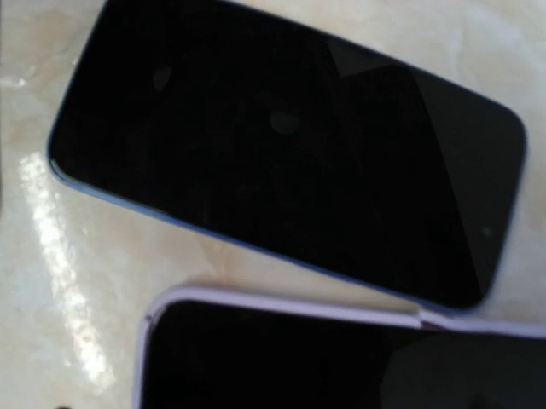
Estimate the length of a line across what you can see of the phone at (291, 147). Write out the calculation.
Physical size ~ 7.0 cm
Edge pixels: (257, 249), (329, 35)
Size in pixels = sqrt((329 - 257)**2 + (249 - 35)**2) = 226 px
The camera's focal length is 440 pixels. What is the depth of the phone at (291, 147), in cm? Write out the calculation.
Distance from the camera = focal length * physical size / size in pixels = 440 * 7.0 / 226 = 13.6 cm
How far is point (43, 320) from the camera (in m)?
0.13
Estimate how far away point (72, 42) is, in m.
0.13
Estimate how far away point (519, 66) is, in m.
0.14
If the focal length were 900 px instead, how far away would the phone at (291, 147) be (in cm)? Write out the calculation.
Distance from the camera = focal length * physical size / size in pixels = 900 * 7.0 / 226 = 27.9 cm
